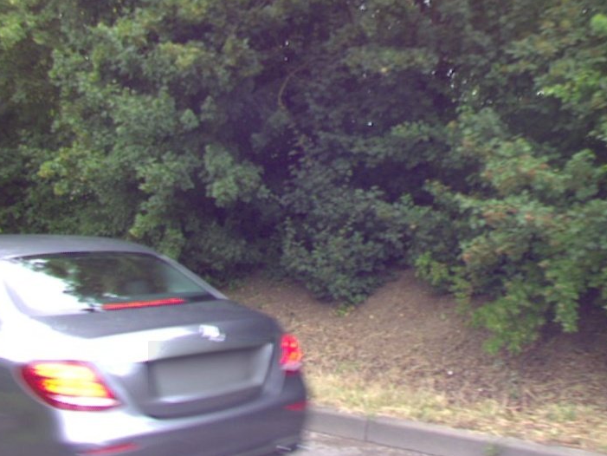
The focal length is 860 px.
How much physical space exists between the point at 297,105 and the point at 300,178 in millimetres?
1162

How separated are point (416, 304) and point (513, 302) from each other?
5.13ft

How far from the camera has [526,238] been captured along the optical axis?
22.3 ft

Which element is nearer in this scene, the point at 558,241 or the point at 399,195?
the point at 558,241

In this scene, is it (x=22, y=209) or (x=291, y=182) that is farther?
(x=22, y=209)

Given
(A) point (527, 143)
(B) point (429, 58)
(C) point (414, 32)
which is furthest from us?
(C) point (414, 32)

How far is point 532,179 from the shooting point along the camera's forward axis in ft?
21.7

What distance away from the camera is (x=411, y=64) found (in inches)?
317

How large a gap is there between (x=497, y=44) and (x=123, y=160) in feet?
14.3

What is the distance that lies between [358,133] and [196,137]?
178cm

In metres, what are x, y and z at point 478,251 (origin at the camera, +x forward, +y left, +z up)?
(8.14, -1.65, -0.22)

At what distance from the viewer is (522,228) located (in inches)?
271

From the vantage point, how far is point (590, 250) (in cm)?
647

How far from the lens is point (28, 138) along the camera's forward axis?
12696 millimetres

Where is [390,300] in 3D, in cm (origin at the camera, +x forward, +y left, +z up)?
(906, -91, -73)

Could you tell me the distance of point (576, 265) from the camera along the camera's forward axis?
6.44 meters

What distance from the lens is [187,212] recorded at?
1021cm

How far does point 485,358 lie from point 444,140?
2.17 meters

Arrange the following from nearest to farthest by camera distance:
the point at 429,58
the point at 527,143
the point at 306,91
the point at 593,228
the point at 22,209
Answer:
the point at 593,228, the point at 527,143, the point at 429,58, the point at 306,91, the point at 22,209

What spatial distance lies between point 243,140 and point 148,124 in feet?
6.20

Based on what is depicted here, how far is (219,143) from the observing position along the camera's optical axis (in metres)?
9.79

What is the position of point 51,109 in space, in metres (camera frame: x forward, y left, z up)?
(12.93, 3.77, 1.71)
